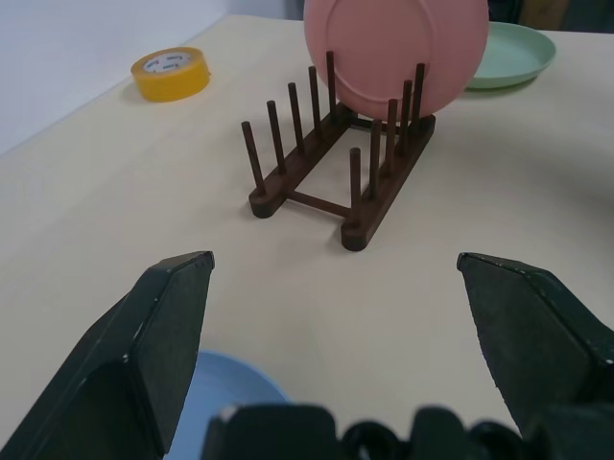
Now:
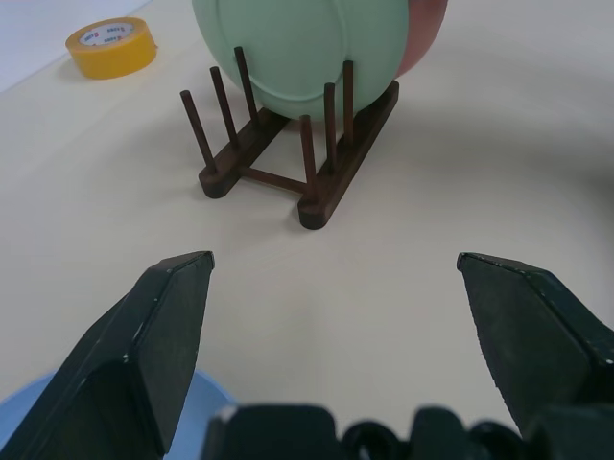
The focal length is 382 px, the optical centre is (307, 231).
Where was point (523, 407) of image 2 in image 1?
on the gripper
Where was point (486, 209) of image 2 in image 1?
[521, 240]
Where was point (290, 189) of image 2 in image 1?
[333, 213]
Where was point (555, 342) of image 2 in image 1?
on the gripper
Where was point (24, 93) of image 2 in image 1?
[91, 113]
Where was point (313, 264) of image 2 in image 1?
[353, 284]
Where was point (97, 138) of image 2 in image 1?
[155, 157]
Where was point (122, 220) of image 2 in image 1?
[177, 234]
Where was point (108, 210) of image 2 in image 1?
[165, 223]
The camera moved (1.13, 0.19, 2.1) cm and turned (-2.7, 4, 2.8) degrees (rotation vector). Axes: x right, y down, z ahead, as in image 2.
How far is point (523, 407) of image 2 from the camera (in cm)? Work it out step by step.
Match in image 1: it moves with the camera, so can't triangulate
Depth ~ 7.4 cm
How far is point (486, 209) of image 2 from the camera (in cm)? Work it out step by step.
Match in image 1: (521, 240)
Lens distortion: small
With the camera's turn undone = (521, 240) rotated by (2.7, -4, -2.8) degrees = (487, 213)
Disparity in y = 213 - 209 = 4 px, too small to triangulate
Depth ~ 27.5 cm
